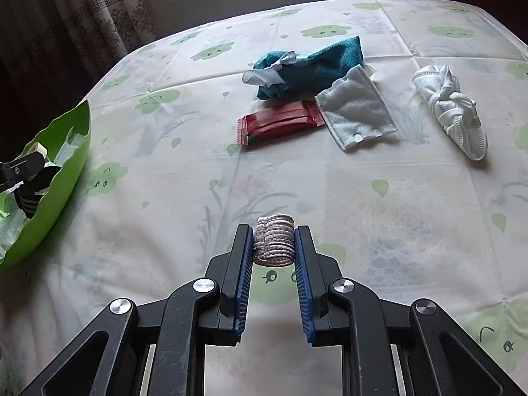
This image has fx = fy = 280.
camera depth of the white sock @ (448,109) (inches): 6
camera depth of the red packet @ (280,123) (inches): 8
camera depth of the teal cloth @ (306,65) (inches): 9
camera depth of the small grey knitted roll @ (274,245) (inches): 4
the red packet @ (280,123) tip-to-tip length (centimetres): 7
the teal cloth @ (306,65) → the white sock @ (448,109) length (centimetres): 12
